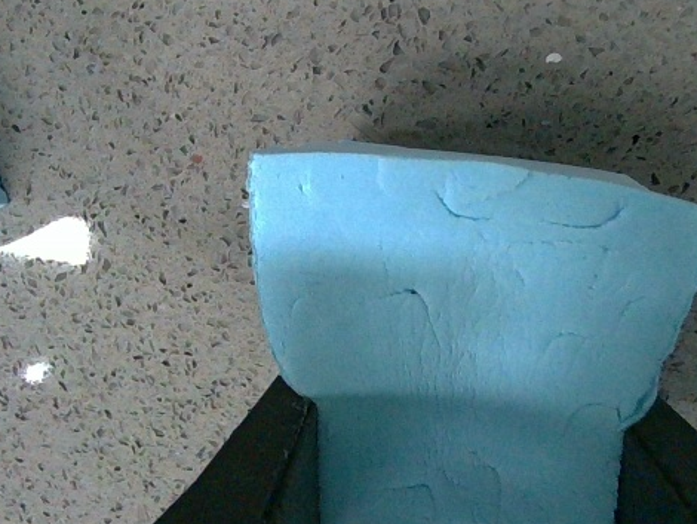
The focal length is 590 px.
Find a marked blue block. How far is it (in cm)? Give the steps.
Pixel: (473, 312)
Opposite edges: (271, 344), (658, 383)
Size in pixels = sqrt((658 - 271)**2 + (383 - 344)**2) = 389 px
Real size ~ 5.1 cm
Depth = focal length * real size / size in pixels = 590 * 5.1 / 389 = 7.7 cm
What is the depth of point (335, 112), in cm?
14.2
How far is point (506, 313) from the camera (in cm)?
7.5
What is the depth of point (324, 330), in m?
0.079
